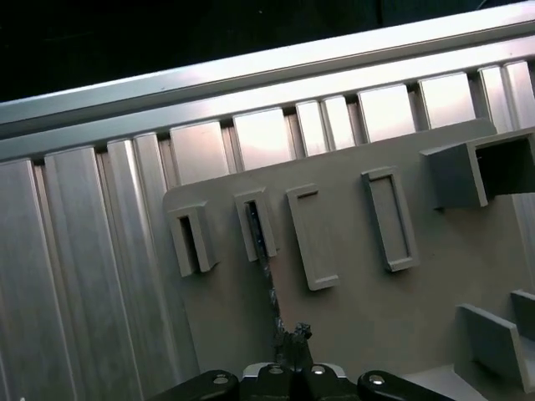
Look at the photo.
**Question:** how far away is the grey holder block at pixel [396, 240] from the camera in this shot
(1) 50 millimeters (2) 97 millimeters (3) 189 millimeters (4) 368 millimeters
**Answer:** (3) 189 millimeters

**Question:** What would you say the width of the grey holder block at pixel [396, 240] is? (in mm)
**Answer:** 19 millimeters.

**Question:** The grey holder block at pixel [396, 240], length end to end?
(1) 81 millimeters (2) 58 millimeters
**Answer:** (2) 58 millimeters

